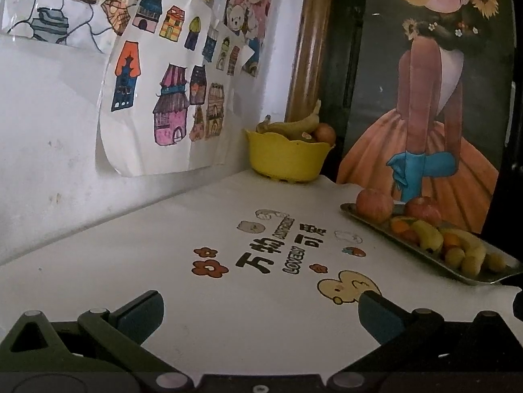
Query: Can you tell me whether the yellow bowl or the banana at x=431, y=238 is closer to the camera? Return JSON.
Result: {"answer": "banana"}
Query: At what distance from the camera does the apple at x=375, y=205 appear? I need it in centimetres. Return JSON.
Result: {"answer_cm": 44.9}
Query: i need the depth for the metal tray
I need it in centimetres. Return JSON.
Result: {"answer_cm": 30.4}
